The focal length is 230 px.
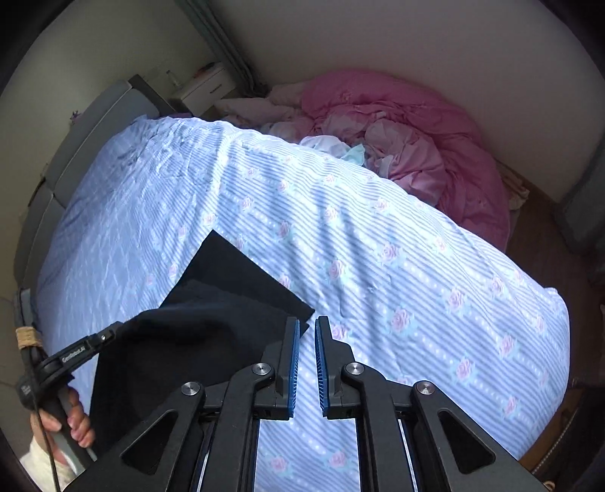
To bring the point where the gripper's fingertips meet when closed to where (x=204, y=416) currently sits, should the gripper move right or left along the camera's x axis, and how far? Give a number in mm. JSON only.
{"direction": "left", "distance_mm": 34}

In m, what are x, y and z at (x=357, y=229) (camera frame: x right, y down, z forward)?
(0.060, -0.035, 0.258)

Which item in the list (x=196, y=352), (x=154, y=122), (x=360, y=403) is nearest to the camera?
(x=360, y=403)

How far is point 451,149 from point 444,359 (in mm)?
789

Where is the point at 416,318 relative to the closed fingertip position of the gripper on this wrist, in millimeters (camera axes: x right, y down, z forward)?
(108, 20, 74)

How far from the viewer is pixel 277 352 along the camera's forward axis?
0.091 metres

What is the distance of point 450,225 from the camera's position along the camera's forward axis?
0.794 ft

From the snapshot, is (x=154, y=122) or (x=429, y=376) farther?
(x=154, y=122)

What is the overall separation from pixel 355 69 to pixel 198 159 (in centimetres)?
87.3

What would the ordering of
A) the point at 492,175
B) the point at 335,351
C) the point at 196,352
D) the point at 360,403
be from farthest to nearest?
the point at 492,175 → the point at 196,352 → the point at 335,351 → the point at 360,403

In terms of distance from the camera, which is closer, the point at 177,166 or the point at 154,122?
the point at 177,166

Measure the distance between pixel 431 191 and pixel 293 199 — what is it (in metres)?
0.504

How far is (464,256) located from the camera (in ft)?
0.707

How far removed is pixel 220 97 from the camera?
1.292 meters

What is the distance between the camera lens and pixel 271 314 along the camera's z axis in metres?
0.246

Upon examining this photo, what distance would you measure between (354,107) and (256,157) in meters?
0.636

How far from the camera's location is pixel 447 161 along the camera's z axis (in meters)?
0.653

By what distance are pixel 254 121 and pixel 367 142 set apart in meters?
0.779

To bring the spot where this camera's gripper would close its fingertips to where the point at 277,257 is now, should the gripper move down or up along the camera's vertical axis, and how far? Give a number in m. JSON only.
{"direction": "up", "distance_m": 0.039}

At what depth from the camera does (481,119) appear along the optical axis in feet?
1.895

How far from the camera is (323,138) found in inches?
32.12

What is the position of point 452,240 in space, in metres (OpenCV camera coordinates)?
(0.170, -0.023, 0.229)

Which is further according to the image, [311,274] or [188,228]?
[188,228]

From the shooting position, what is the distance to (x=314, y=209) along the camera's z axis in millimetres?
287

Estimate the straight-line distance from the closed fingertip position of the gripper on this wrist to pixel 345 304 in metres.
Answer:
0.109

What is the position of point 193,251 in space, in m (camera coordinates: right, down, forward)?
(-0.173, -0.012, 0.329)

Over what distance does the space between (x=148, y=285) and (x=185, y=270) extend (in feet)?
0.337
